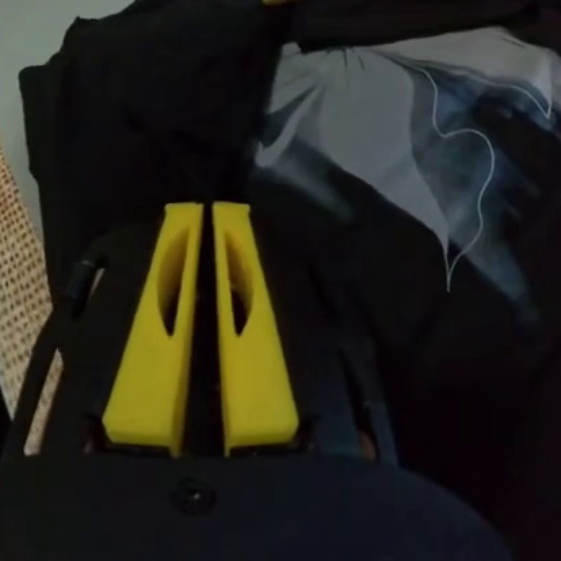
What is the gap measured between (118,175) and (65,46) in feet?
0.909

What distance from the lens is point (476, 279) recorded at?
22.9cm

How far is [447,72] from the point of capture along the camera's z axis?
288 mm

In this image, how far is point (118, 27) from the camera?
383 millimetres

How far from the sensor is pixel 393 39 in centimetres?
31.5

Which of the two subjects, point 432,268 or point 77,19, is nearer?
point 432,268

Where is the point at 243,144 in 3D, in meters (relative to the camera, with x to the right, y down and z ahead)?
(-0.028, -0.108, 0.290)

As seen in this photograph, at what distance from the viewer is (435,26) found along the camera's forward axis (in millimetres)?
310

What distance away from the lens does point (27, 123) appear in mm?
327

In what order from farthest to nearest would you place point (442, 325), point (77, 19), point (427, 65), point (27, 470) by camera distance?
point (77, 19) > point (427, 65) > point (442, 325) > point (27, 470)

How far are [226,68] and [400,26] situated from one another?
0.597ft

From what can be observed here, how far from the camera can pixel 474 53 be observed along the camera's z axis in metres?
0.291

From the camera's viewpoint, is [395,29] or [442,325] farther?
[395,29]

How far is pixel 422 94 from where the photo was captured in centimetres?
28.4

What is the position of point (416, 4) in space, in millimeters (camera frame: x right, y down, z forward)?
(162, -280, 327)

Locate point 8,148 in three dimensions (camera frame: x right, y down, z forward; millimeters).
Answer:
(-316, -144, 348)

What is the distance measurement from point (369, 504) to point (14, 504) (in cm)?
5.4

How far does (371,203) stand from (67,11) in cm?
64.5

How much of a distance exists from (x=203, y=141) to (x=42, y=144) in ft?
0.579

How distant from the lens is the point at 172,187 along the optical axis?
0.280 m

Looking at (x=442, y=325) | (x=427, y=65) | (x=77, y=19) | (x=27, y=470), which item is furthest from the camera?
(x=77, y=19)

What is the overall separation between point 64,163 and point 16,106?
0.205 m

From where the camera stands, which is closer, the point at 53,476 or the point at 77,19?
the point at 53,476
